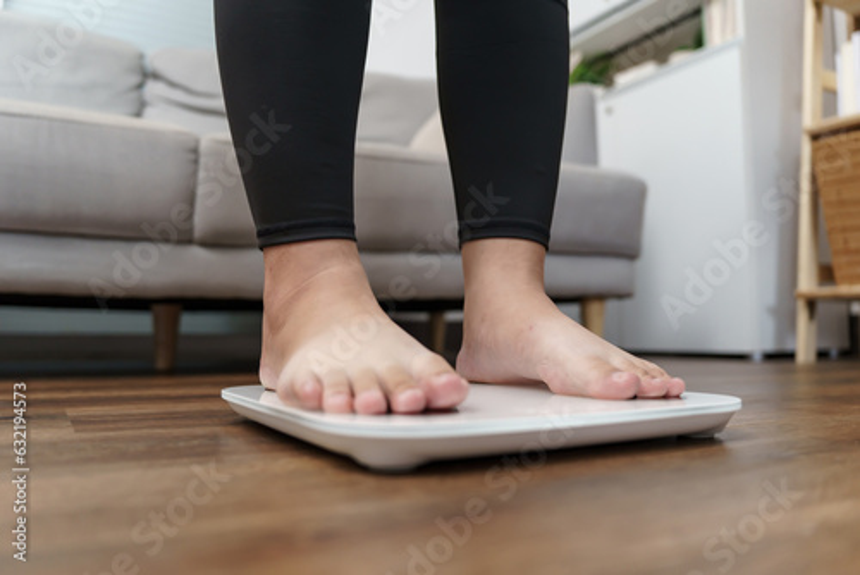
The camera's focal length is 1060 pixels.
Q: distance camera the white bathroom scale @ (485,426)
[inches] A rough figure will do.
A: 28 in
